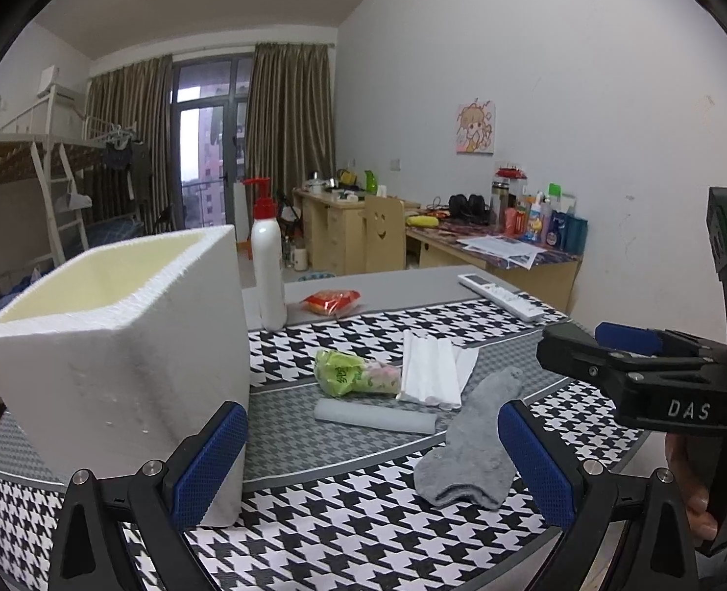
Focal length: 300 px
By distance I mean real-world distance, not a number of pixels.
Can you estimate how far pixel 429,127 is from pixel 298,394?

196.8 centimetres.

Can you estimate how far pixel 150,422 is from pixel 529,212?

133.3 centimetres.

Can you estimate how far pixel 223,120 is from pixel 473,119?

319.2 centimetres.

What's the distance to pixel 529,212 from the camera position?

109.6 centimetres.

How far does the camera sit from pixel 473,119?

137.0 centimetres.

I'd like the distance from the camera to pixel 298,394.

28.4 centimetres.

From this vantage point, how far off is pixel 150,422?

9.7 centimetres.

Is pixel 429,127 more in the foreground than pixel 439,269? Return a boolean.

False

